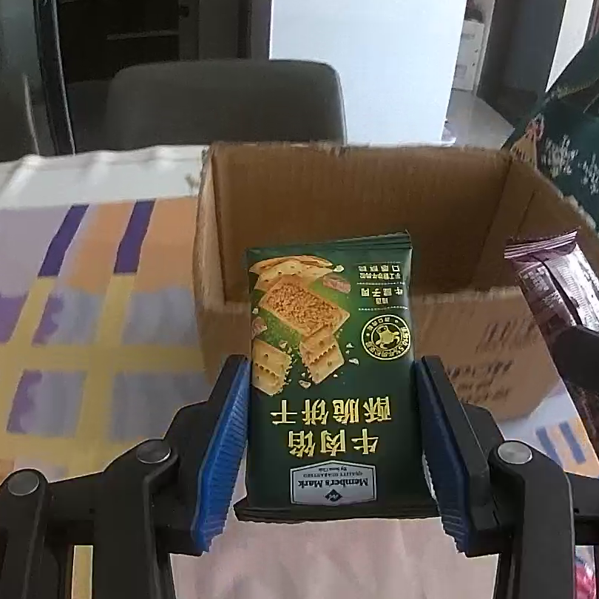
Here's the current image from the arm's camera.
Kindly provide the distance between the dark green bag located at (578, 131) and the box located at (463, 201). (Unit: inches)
5.5 inches

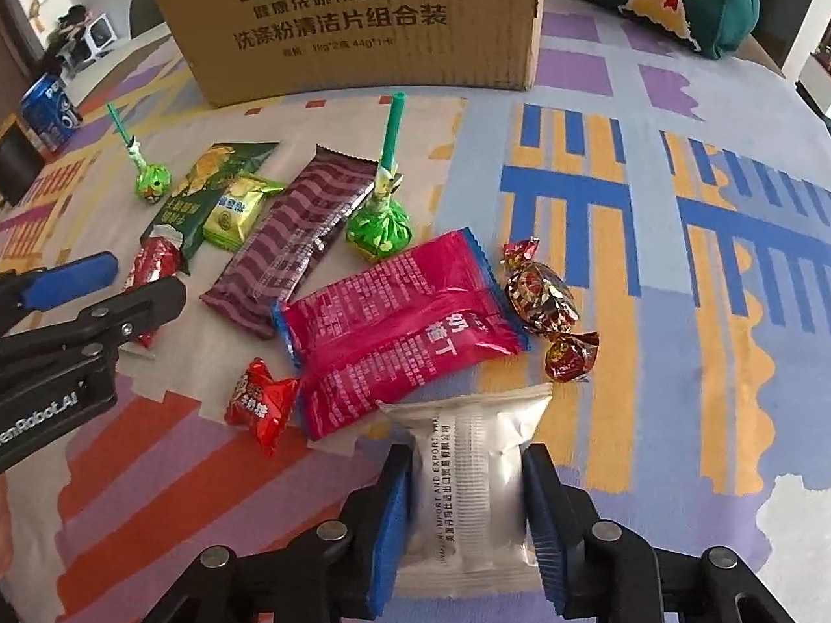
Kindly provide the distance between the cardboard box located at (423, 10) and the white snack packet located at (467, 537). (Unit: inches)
9.1 inches

